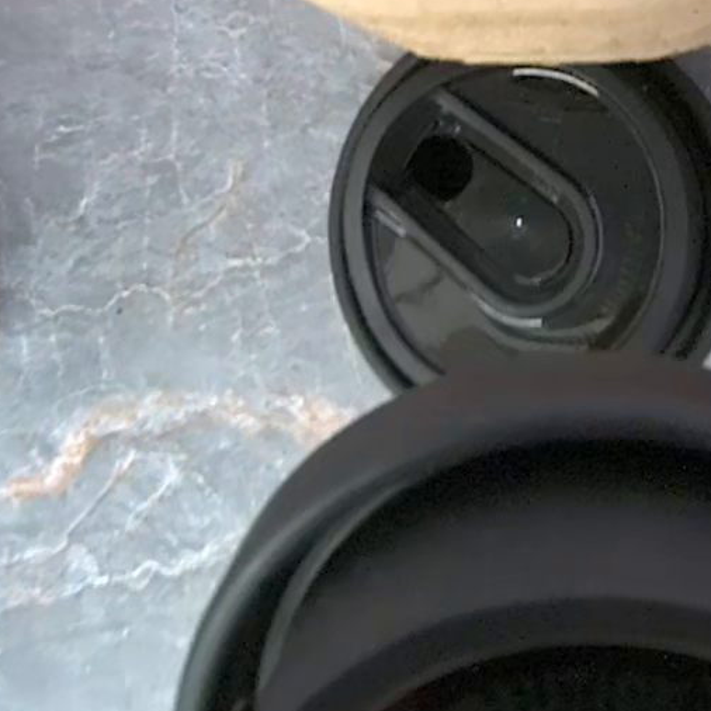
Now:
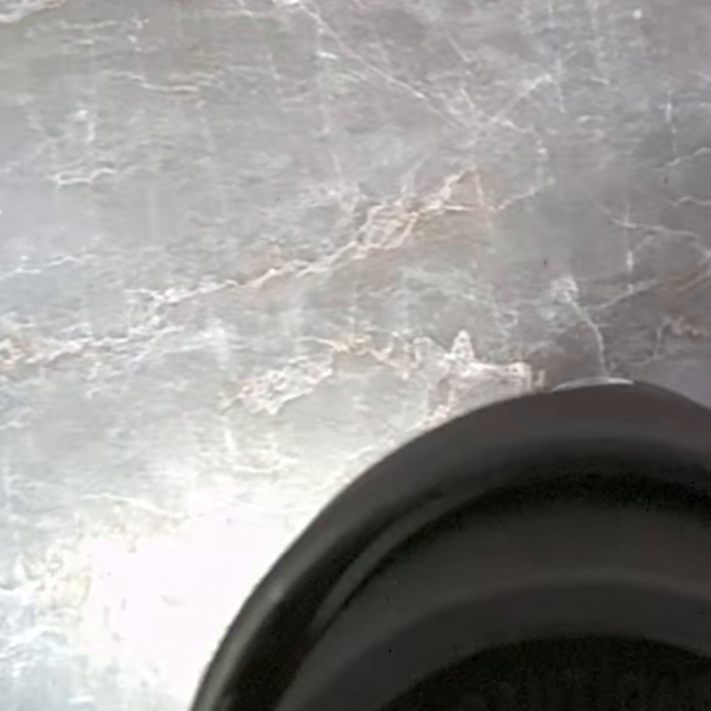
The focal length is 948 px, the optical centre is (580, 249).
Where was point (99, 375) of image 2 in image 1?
out of view
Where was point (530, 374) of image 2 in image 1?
out of view
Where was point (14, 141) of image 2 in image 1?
[173, 672]
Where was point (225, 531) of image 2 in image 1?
out of view
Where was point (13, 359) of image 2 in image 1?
out of view
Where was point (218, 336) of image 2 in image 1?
out of view
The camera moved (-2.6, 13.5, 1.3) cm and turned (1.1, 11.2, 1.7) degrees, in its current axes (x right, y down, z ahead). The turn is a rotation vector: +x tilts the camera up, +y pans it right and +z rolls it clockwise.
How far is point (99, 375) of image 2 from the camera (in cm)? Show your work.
In image 1: out of view, so can't triangulate
Depth by eye ≈ 21.0 cm
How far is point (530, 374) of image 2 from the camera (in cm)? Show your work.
In image 1: out of view, so can't triangulate
Depth by eye ≈ 20.5 cm
